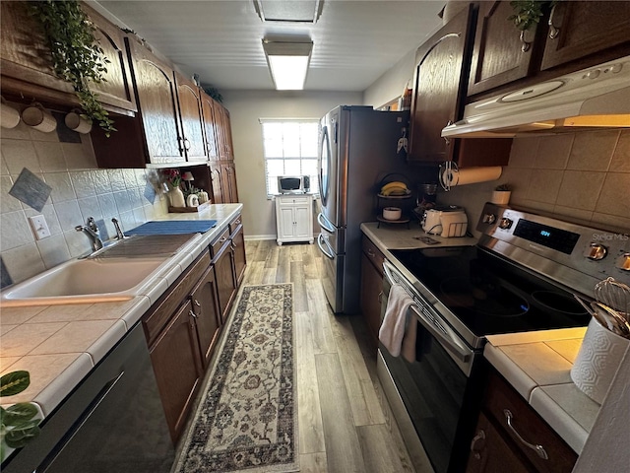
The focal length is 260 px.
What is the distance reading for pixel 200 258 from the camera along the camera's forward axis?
1630mm

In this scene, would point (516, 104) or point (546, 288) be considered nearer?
point (516, 104)

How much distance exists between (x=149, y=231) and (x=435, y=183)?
2.20m

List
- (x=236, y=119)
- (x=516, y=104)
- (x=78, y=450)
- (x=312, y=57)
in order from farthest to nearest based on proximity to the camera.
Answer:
(x=236, y=119)
(x=312, y=57)
(x=516, y=104)
(x=78, y=450)

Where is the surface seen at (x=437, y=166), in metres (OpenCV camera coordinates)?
(0.94, -0.54, 1.98)

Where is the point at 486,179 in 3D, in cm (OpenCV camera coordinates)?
(99, -33, 149)

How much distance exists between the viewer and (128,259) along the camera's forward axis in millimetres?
1340

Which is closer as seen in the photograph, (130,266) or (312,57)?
(130,266)

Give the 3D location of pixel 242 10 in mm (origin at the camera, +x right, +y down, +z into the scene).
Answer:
(-501, -1566, 1786)

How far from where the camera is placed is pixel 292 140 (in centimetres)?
434

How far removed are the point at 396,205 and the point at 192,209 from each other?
1.88 m

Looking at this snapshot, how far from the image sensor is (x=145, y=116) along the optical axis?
5.10 feet

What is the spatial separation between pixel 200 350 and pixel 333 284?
3.95ft

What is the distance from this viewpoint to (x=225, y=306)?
7.48ft

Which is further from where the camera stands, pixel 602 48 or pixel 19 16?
pixel 19 16

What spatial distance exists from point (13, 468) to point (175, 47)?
2.96 m

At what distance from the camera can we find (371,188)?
2023 mm

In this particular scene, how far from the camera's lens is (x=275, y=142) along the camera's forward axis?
4.32m

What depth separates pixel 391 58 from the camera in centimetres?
274

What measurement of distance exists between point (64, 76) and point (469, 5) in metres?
1.77

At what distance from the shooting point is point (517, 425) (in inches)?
26.0

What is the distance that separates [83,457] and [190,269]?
0.86m

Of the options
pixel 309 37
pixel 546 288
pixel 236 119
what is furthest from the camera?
pixel 236 119
